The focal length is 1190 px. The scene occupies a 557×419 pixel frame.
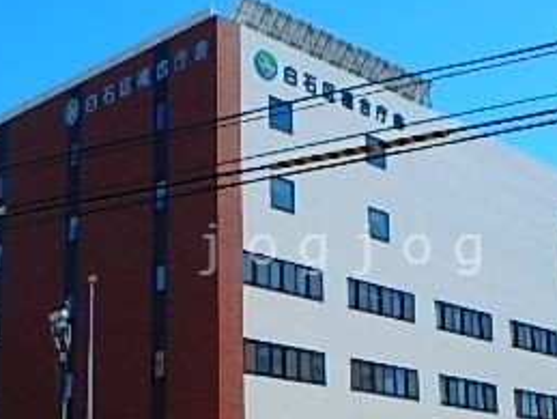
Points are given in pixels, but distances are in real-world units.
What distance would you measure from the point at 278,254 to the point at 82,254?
9973 millimetres

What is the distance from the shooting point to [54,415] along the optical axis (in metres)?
54.1

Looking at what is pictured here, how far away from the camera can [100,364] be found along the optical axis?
52.7 metres

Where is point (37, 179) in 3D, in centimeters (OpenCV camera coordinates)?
(-1165, -144, 5874)

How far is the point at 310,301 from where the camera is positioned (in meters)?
51.8

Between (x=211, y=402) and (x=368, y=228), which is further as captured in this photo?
(x=368, y=228)

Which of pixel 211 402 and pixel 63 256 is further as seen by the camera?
pixel 63 256

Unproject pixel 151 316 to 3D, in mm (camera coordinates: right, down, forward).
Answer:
(-5388, 4585, 51108)

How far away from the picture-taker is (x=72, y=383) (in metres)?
53.8

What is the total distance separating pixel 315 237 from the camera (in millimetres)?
53044

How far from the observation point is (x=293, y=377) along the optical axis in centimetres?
4993

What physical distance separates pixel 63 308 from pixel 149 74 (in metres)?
11.4

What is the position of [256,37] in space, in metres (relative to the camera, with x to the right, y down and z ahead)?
(-0.94, -7.66, 53.68)

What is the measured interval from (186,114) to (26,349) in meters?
14.2

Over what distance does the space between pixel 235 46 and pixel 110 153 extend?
784 cm

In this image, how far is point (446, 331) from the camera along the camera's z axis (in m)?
58.7

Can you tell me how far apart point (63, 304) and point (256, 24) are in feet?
51.7

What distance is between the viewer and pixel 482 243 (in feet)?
206

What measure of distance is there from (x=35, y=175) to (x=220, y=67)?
12796mm

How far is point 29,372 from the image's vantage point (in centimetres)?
5637
